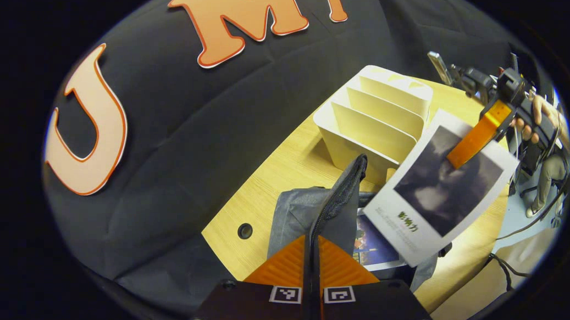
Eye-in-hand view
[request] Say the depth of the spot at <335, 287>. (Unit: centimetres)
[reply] I'd estimate 6.1 centimetres.
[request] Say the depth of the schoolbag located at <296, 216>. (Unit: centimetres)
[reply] I'd estimate 41.8 centimetres.
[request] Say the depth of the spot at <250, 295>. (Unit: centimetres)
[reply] I'd estimate 5.6 centimetres.
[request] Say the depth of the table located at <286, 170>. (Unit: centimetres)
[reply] I'd estimate 57.6 centimetres.
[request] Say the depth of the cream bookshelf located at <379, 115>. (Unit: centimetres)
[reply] I'd estimate 43.0 centimetres.
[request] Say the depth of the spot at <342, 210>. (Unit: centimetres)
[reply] I'd estimate 16.7 centimetres.
